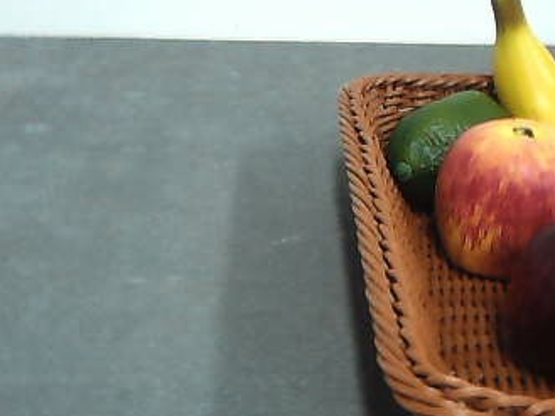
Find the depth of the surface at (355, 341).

approx. 330 mm

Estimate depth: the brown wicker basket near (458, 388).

approx. 212 mm

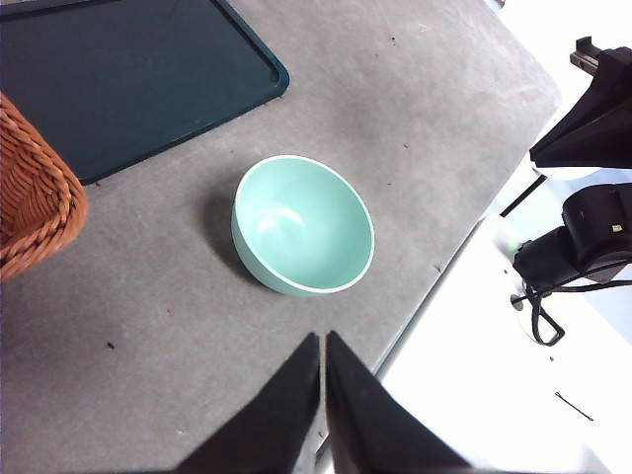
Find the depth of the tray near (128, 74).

approx. 390 mm

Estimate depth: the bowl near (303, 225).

approx. 408 mm

